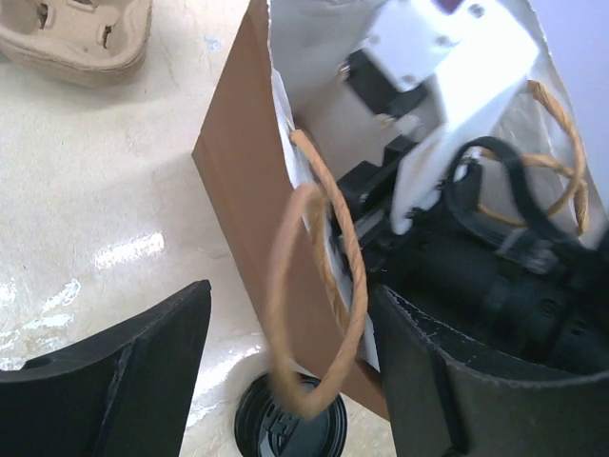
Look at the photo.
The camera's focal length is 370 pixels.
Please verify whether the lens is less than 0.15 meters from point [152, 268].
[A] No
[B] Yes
A
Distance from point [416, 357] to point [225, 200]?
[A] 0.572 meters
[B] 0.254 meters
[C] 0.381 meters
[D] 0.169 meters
B
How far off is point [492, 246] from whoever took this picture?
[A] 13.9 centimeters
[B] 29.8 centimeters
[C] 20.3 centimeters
A
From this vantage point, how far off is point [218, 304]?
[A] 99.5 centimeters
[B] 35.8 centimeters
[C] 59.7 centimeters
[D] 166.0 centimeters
B
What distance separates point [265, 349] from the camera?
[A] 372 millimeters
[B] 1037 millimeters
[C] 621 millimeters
A
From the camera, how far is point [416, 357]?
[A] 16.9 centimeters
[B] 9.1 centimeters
B
